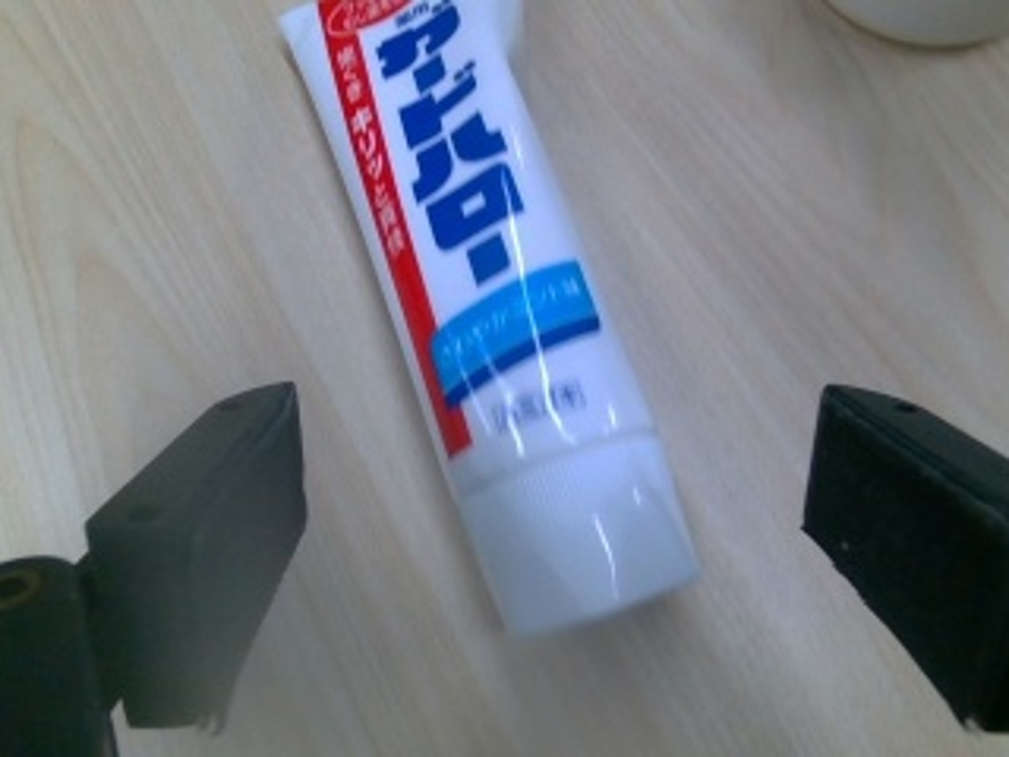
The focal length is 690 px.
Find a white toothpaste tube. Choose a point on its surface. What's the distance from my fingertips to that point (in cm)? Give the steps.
Where the fingertips would meet: pixel (548, 417), depth ≈ 11.2 cm
White toothpaste tube: pixel (543, 433), depth ≈ 11.1 cm
Forward = object depth - fingertip depth = 11.1 - 11.2 = -0.1 cm
Right of the fingertips ≈ -0.1 cm
Down from the fingertips ≈ 0.3 cm
Total distance = √(forward² + right² + down²) = √((-0.1)² + (-0.1)² + 0.3²) = 0.3 cm
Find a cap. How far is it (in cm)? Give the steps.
Position in the image: (575, 525)
Edges: (485, 568), (676, 505)
Size in pixels = √((676 - 485)² + (568 - 505)²) = 201 px
Actual size ≈ 3.3 cm
Distance = focal length · actual size / size in pixels = 690 · 3.3 / 201 = 11.3 cm
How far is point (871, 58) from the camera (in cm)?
17.1
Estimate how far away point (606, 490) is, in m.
0.11
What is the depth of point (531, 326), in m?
0.12
